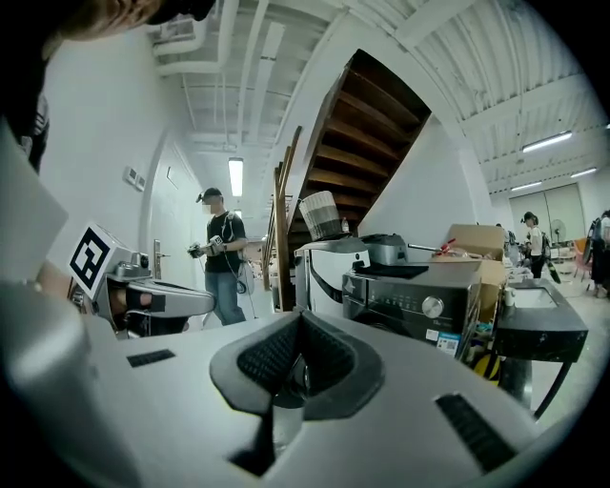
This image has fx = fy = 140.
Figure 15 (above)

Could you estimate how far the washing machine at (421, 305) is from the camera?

1.2 feet

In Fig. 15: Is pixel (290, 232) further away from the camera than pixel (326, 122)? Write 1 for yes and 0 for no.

1

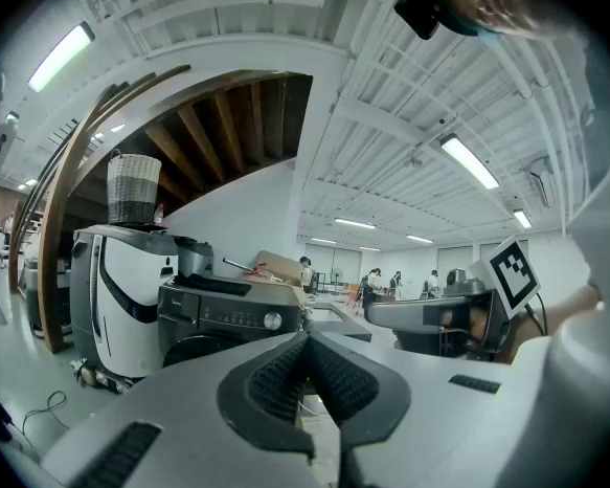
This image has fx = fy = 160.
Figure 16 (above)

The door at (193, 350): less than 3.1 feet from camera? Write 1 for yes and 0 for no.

1

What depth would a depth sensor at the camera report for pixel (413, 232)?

16.1 feet

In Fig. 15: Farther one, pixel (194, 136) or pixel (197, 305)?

pixel (194, 136)

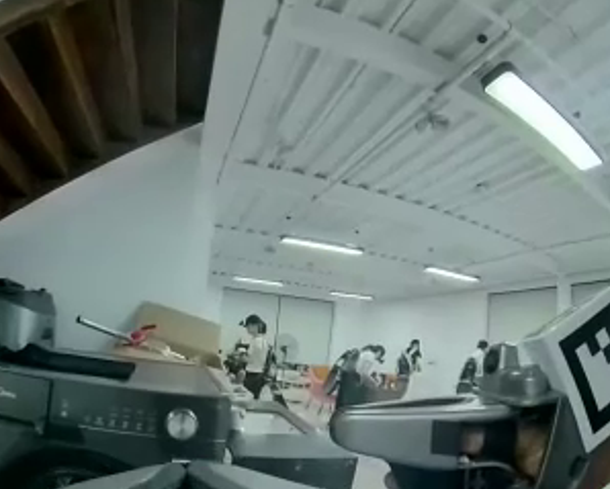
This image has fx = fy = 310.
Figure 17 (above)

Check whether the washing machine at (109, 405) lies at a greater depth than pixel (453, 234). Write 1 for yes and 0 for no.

0

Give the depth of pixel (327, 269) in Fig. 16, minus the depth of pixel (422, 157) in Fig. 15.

13.8 feet

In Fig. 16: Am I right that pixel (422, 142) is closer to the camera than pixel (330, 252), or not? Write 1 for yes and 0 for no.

1

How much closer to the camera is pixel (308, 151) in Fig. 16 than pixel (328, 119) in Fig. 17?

2.4 feet

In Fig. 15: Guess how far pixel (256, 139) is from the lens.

4.9 feet

